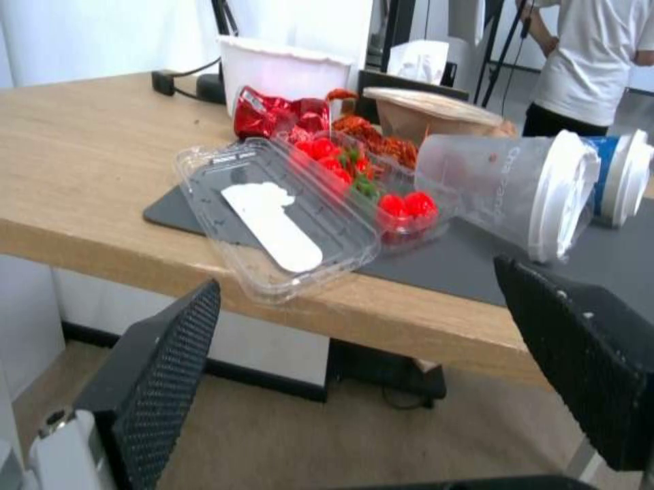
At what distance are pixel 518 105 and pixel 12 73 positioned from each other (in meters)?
2.779

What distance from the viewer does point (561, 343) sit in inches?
3.34

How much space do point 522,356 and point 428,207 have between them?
0.115m

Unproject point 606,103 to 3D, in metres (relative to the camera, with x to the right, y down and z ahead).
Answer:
(1.153, -0.469, 1.369)

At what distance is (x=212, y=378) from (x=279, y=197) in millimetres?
928

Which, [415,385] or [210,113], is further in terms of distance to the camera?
[415,385]

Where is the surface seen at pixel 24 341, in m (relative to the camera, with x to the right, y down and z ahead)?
(-0.870, 0.189, 0.929)

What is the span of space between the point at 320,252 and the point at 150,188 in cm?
16.0

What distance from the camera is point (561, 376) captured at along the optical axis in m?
0.086

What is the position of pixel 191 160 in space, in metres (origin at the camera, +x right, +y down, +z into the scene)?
(-0.130, -0.065, 0.311)

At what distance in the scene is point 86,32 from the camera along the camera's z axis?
774 millimetres

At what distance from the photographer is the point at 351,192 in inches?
10.21

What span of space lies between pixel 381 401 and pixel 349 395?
0.367 feet

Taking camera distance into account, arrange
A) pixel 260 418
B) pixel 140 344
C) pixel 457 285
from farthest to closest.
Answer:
pixel 260 418 > pixel 457 285 > pixel 140 344

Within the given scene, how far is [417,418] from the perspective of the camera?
3.586ft

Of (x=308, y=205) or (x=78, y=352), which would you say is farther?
(x=78, y=352)

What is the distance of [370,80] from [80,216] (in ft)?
1.759

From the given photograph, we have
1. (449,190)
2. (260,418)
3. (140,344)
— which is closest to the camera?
(140,344)

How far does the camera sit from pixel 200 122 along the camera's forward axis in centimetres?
47.1

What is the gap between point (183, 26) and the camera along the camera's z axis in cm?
74.6

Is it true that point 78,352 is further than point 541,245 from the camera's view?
Yes

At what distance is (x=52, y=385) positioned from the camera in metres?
0.969

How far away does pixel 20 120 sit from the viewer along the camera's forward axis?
0.356 metres
